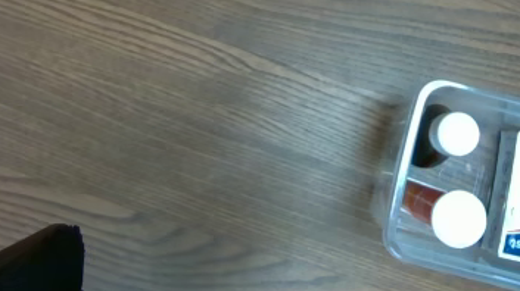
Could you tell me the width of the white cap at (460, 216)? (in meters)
0.034
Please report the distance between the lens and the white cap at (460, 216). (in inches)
11.4
